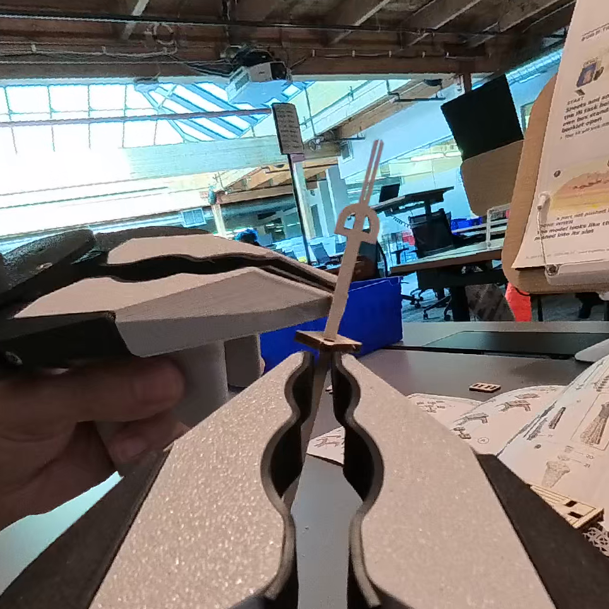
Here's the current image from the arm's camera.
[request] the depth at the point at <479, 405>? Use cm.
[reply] 42.3 cm
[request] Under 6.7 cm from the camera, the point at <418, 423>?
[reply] no
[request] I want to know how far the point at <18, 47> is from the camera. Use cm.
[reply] 492.2 cm
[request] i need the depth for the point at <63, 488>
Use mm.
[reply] 215 mm
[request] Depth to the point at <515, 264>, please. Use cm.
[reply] 51.7 cm
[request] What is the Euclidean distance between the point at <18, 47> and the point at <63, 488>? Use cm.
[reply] 565.1 cm
